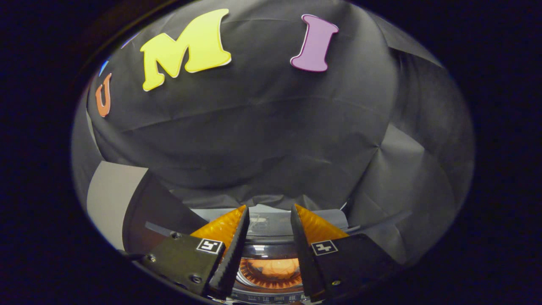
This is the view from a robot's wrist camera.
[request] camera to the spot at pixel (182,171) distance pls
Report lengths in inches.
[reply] About 18.1 in
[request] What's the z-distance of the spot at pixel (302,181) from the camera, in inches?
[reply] About 19.6 in
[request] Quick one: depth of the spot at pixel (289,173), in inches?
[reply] About 19.0 in
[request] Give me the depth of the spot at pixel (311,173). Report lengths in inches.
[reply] About 18.9 in
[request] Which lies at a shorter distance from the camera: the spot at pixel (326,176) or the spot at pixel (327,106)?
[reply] The spot at pixel (327,106)
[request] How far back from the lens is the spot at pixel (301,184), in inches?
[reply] About 19.8 in
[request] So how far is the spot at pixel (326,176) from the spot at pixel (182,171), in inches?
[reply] About 22.6 in
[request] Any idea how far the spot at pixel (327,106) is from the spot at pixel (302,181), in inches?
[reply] About 12.5 in
